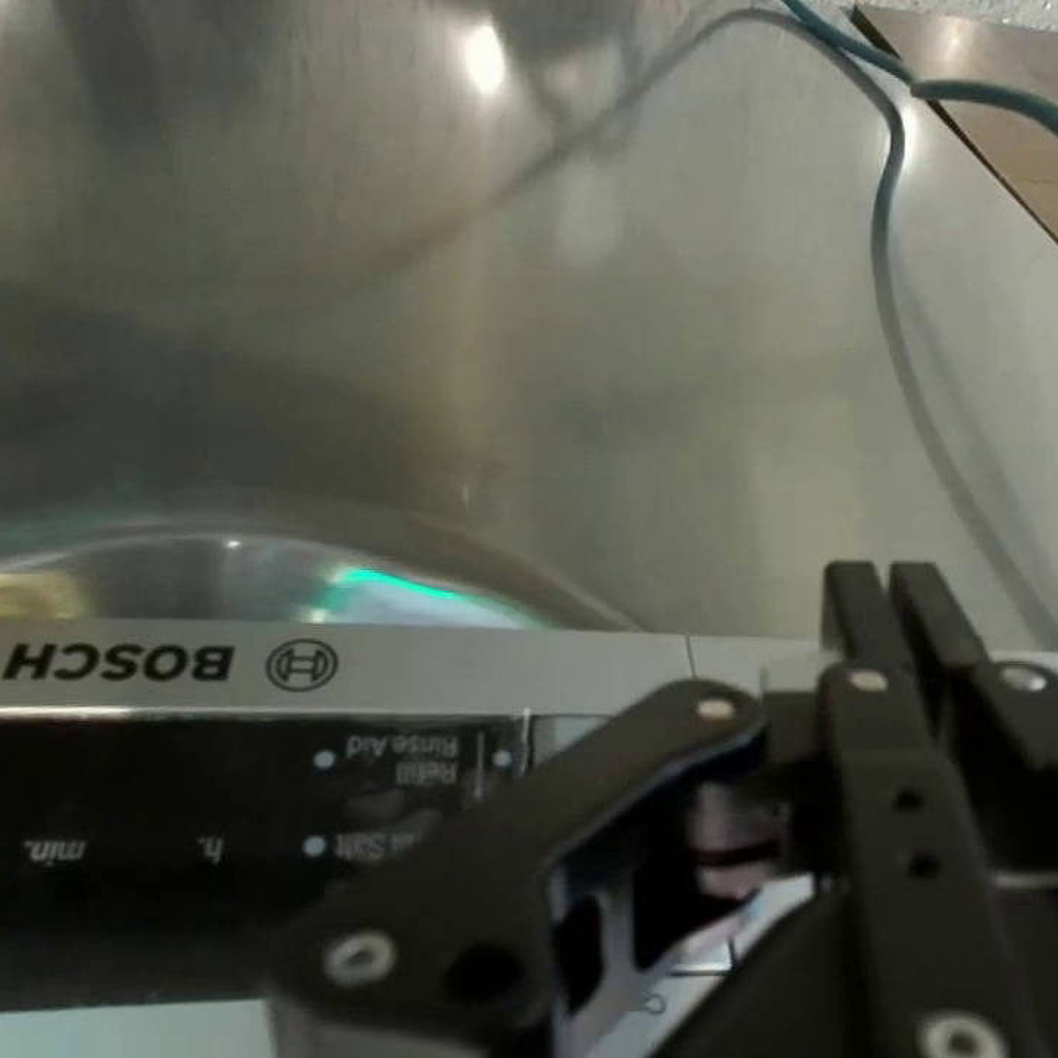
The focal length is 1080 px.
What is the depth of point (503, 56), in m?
0.55
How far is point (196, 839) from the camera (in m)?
0.16
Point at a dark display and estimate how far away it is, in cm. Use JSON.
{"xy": [103, 882], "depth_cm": 15.6}
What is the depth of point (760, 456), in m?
0.30
